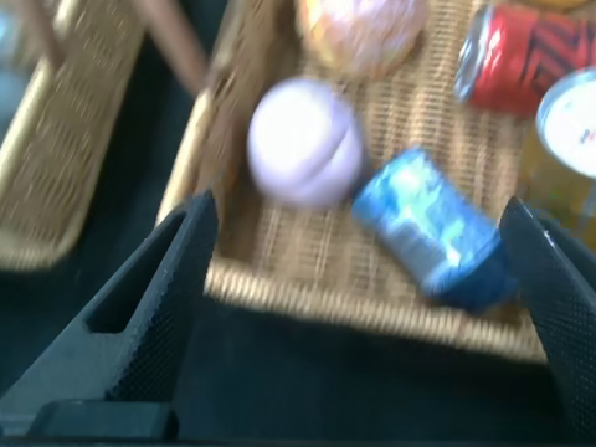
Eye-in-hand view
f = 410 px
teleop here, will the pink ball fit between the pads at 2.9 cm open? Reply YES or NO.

NO.

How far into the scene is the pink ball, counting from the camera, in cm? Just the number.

19.9

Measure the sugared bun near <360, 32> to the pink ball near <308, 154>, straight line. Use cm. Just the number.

7.9

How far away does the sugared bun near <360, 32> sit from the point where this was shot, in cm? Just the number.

22.0

